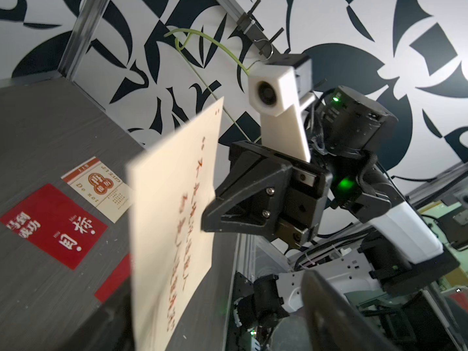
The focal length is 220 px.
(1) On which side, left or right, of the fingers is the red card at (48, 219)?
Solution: The red card at (48, 219)? left.
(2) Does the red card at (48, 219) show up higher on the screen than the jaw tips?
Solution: Yes.
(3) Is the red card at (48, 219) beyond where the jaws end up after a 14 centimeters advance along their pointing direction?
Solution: yes
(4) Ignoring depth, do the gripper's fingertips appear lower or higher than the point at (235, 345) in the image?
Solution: The gripper's fingertips are higher in the image.
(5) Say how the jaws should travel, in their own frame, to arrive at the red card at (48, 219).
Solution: Move 31.6 centimeters to the left, 18.5 centimeters down and 25.0 centimeters forward.
